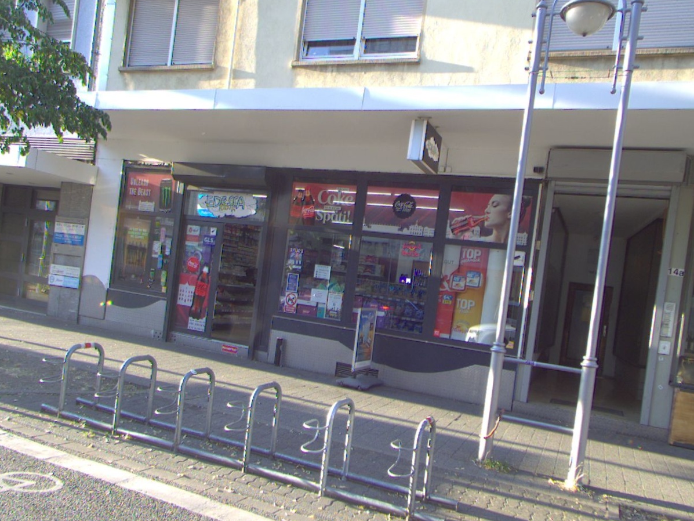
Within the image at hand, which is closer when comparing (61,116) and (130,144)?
(61,116)

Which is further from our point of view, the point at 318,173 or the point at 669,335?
the point at 318,173

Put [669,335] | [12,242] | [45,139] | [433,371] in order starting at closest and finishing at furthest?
1. [669,335]
2. [433,371]
3. [45,139]
4. [12,242]

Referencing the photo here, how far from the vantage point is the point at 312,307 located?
9.61 metres

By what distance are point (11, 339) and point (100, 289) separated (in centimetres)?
236

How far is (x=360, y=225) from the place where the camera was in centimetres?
932

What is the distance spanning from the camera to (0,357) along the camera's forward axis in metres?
7.57

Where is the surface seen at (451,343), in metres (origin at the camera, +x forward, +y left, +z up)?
(8.56, -1.58, -1.21)

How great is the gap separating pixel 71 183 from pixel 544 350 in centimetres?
998

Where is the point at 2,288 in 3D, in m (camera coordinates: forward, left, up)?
(14.21, 8.51, -0.67)

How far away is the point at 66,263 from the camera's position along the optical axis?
11.8 m

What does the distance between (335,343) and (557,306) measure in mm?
6350

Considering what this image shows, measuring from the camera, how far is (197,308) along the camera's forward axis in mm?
10527

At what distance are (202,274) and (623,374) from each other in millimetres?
8694

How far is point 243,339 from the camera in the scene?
37.0ft

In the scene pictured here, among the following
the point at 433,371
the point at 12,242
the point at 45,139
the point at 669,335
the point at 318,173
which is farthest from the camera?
the point at 12,242

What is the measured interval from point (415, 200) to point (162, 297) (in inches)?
204

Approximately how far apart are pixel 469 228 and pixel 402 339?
6.30 feet

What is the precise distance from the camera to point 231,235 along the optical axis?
15303 millimetres

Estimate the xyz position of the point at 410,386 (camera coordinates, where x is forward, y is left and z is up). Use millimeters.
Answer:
(8751, -984, -1875)

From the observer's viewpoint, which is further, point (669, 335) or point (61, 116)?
point (669, 335)

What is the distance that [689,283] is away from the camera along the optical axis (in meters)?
7.28

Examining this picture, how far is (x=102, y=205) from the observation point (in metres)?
11.6
